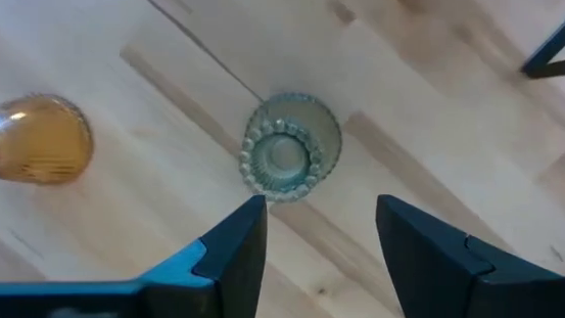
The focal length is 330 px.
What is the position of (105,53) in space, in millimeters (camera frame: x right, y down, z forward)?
(-126, -75, 240)

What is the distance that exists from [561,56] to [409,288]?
0.23 m

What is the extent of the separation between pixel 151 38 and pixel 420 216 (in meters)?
0.22

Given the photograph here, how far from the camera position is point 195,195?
25.1cm

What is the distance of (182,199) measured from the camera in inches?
9.92

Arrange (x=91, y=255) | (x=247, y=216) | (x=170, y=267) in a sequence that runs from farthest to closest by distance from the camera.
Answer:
(x=91, y=255)
(x=247, y=216)
(x=170, y=267)

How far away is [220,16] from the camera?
0.23 metres

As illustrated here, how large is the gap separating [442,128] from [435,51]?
0.174 feet

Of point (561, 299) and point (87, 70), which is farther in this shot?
point (87, 70)

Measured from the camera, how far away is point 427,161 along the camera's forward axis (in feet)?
0.76

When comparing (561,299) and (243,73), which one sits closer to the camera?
(561,299)

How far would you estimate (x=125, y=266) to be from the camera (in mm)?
264

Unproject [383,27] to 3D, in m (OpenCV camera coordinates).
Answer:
(0.069, -0.090, 0.222)

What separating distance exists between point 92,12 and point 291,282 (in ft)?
0.80

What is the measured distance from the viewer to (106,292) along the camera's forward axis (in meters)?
0.03

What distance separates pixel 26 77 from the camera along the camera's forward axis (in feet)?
0.81

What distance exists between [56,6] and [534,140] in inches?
13.83

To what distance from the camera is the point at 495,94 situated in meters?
0.22

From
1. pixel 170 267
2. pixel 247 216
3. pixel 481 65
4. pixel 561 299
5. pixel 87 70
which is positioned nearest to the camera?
pixel 561 299

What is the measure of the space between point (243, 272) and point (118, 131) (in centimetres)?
21.2

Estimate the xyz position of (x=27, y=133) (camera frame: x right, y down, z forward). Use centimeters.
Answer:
(-16.1, -1.6, 21.4)

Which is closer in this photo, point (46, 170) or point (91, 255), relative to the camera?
point (46, 170)

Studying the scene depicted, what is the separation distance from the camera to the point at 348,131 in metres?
0.23
